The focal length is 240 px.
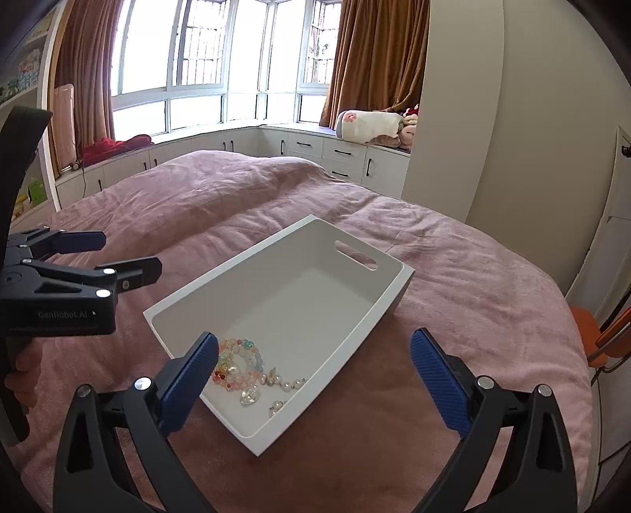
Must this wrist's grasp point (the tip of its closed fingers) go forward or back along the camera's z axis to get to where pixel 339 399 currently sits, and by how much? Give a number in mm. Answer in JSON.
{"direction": "forward", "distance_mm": 122}

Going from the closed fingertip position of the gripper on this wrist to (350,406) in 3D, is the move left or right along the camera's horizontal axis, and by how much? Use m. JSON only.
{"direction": "right", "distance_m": 0.039}

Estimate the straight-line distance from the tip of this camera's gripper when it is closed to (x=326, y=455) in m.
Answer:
0.179

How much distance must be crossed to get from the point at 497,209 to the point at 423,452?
1.204 m

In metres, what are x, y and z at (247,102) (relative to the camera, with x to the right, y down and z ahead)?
(-0.806, -1.888, 2.315)

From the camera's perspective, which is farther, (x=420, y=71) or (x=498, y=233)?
(x=420, y=71)

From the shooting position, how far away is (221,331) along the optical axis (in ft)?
1.014

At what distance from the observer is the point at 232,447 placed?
0.640 ft

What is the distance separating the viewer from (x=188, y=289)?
0.239 metres

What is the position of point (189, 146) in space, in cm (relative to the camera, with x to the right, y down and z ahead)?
(-92.9, -85.8, 146.3)

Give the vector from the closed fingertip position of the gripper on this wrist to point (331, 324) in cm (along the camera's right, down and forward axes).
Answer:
(2.2, 5.4, 21.6)

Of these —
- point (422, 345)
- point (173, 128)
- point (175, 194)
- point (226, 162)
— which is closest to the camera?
point (422, 345)

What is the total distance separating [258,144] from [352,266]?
2.064m

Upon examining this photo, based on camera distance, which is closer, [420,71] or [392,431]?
[392,431]

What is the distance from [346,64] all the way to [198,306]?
7.234 feet

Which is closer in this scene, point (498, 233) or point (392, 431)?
point (392, 431)

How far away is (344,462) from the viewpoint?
0.188 metres

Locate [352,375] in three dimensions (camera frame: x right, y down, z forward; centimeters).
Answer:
(4.6, 14.2, 27.9)

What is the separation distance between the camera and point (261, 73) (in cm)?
218.2

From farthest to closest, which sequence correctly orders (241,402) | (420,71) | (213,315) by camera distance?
(420,71) → (213,315) → (241,402)

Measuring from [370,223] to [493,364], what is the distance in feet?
1.402

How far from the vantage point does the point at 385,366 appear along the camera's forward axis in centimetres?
28.7

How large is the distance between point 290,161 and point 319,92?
1.860 meters

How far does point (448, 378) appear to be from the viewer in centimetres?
7.4

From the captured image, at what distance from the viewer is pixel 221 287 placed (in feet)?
0.903

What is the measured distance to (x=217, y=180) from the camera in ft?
2.078

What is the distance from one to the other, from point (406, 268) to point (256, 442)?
0.885 feet
